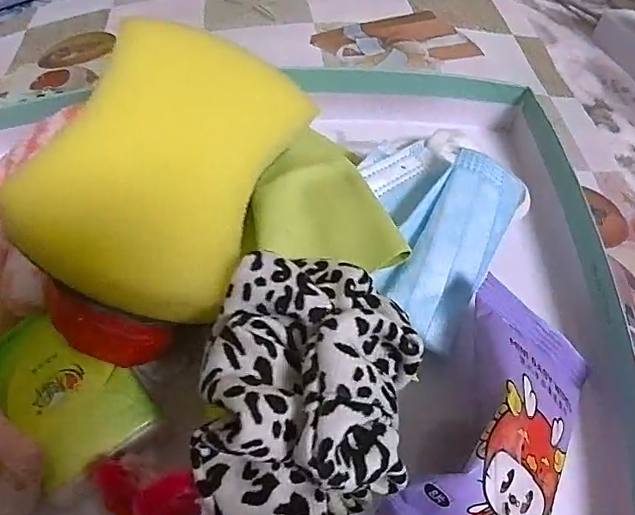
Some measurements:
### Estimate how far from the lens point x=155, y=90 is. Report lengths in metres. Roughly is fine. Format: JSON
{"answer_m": 0.15}

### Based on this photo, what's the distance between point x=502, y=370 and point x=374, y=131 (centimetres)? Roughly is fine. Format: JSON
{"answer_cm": 15}

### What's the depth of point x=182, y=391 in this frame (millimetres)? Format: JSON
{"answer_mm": 179}

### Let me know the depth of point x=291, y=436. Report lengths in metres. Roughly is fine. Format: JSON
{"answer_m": 0.12}

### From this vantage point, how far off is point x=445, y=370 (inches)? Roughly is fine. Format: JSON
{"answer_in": 7}

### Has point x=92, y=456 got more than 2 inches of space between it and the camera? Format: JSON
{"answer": true}

